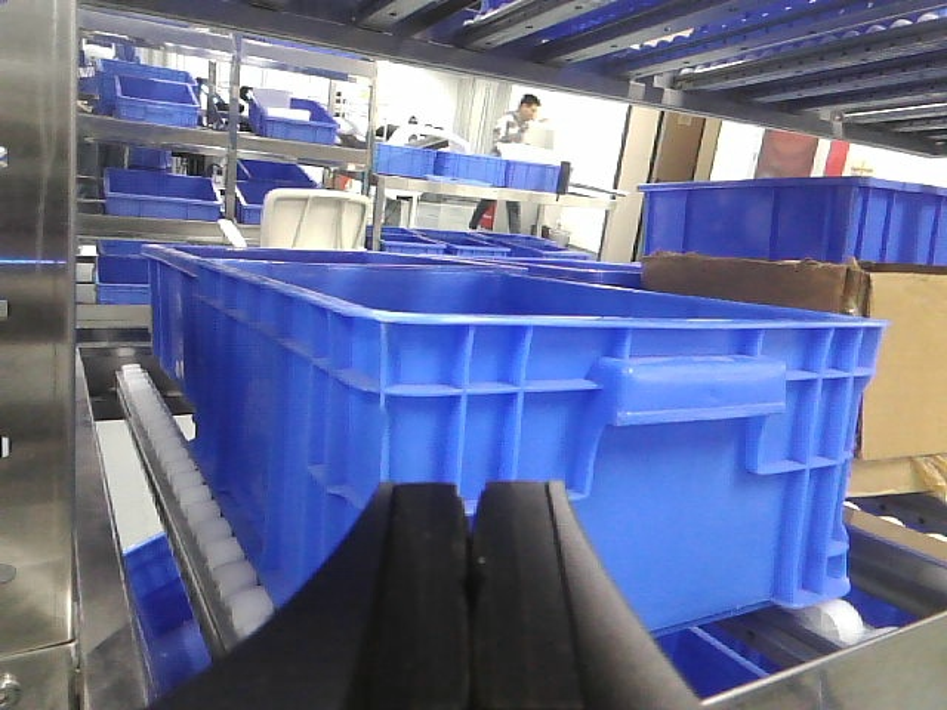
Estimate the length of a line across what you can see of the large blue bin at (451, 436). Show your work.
Physical span ≈ 44.5 cm
Endpoints: (197, 415), (848, 470)
Span in the image = sqrt((848 - 197)^2 + (470 - 415)^2) = 653 px
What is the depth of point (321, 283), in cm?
68.6
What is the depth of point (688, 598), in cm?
38.0
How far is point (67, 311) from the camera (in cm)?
30.6
